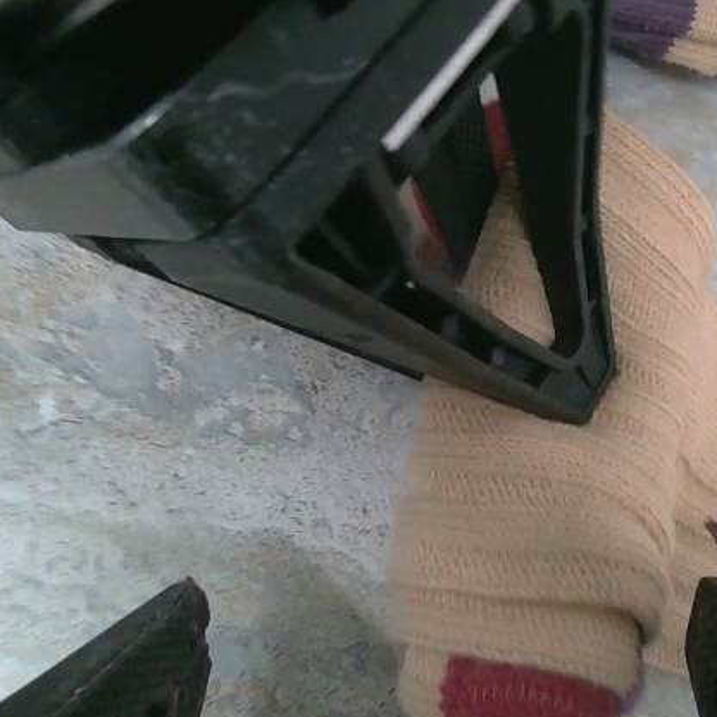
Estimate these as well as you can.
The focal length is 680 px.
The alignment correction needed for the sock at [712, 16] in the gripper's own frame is 6.5 cm right and 7.9 cm up.
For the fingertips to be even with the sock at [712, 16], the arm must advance 11.6 cm.
